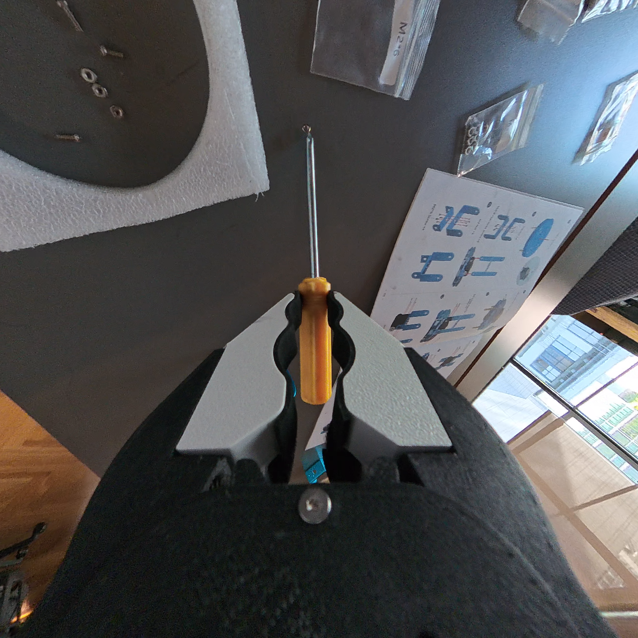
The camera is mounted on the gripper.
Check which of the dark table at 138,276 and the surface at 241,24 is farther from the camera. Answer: The dark table at 138,276 is deeper.
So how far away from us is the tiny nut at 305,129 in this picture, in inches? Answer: Around 5.4 inches.
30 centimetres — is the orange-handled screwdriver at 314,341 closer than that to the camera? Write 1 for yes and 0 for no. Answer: 1
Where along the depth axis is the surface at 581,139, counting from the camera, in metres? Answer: Estimated at 0.241 metres.
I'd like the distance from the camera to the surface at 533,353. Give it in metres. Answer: Approximately 3.419 metres.
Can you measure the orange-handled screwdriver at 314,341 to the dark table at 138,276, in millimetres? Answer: It comes to 106 millimetres.
